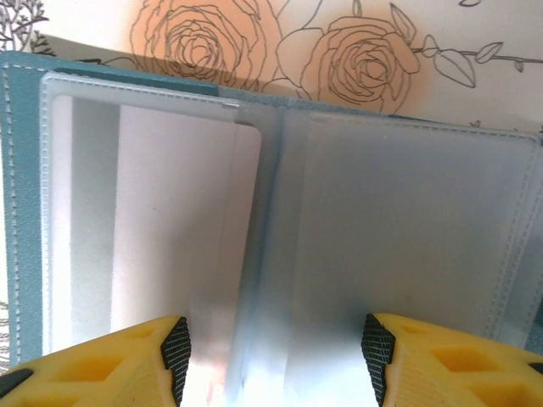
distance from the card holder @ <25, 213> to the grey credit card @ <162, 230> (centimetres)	4.1
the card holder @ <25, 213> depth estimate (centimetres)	9.3
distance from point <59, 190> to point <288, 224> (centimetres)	6.2
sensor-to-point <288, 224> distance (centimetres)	8.3
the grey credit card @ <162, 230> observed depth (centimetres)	8.8
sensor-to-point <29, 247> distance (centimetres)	9.6
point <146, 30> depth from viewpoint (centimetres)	8.7
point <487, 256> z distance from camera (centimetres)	8.3
